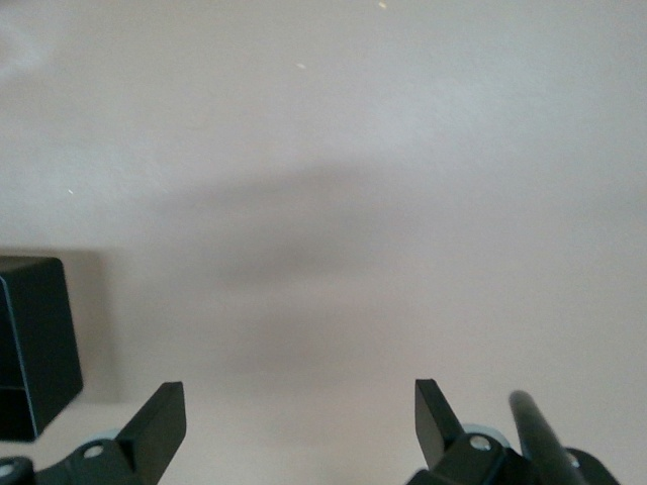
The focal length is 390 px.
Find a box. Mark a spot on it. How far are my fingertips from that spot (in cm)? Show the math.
Where the fingertips would meet: pixel (300, 386), depth ≈ 16.4 cm
Box: pixel (35, 344), depth ≈ 51.1 cm
Forward = object depth − fingertip depth = 51.1 − 16.4 = 34.7 cm
Right of the fingertips ≈ -37.2 cm
Down from the fingertips ≈ 7.2 cm
Distance = √(forward² + right² + down²) = √(34.7² + (-37.2)² + 7.2²) = 51.4 cm
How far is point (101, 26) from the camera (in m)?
0.499
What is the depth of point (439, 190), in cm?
49.8
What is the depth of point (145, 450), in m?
0.116
